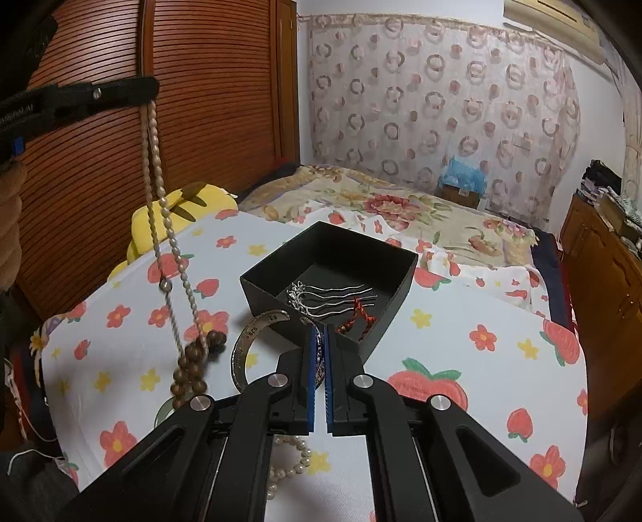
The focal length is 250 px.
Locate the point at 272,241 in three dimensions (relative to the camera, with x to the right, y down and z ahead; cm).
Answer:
(-7.3, -4.6, 37.1)

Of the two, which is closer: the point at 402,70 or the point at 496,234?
the point at 496,234

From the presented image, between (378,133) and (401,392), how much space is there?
207.3cm

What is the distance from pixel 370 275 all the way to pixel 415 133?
6.148ft

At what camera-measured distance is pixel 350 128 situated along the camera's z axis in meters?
1.881

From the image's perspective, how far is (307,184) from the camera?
1205 mm

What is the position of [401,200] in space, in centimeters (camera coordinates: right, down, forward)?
(40.5, -35.3, 115.4)

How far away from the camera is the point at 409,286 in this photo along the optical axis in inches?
10.06

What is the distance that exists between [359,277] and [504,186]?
1912 mm

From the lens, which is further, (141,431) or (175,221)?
(175,221)

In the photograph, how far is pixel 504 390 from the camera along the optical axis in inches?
6.58

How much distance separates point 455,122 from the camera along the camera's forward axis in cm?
141.6

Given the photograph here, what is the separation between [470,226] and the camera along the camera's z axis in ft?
3.196

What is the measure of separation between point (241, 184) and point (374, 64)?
4.910ft

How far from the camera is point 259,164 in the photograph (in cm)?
118.0

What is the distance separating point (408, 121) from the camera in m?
1.601

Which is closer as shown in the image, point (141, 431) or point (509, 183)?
point (141, 431)
